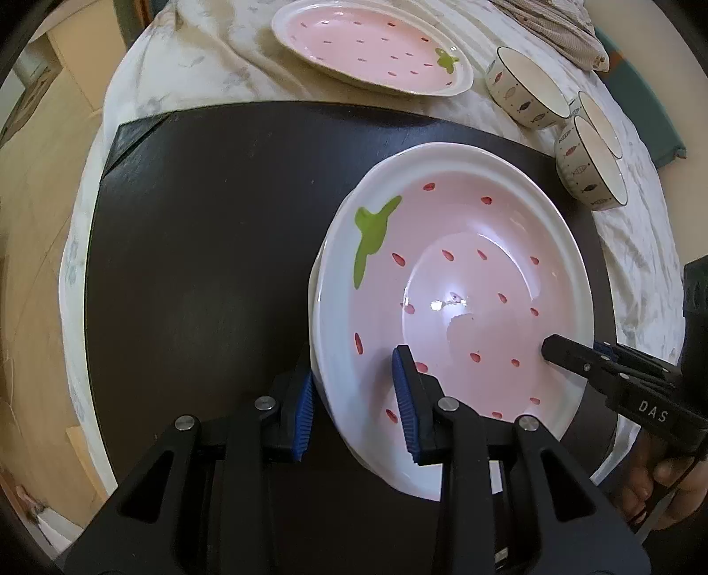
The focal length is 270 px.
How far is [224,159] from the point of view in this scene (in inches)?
5.39

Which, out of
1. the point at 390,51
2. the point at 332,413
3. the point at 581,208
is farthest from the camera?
the point at 581,208

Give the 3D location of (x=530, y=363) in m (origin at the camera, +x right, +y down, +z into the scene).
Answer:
(0.116, 0.053, 0.149)

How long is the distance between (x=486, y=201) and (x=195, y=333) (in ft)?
0.597

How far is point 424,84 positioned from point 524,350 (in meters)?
0.242

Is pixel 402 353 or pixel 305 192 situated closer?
pixel 402 353

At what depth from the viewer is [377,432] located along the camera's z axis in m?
0.101

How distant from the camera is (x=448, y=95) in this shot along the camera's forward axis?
16.8 cm

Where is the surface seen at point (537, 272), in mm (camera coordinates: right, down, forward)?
(126, -8, 159)

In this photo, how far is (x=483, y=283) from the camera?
0.495ft

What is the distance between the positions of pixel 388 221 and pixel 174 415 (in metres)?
0.149

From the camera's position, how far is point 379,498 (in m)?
0.125

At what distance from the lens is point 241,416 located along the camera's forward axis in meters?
0.068

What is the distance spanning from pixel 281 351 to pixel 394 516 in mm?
129

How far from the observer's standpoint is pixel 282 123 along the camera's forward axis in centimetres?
15.1

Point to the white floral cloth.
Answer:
(212, 58)

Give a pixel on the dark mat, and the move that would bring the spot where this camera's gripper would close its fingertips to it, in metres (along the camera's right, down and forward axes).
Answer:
(199,265), offset (-0.081, -0.045, -0.006)

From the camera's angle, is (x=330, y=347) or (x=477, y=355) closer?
(x=330, y=347)

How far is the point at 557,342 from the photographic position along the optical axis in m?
0.141
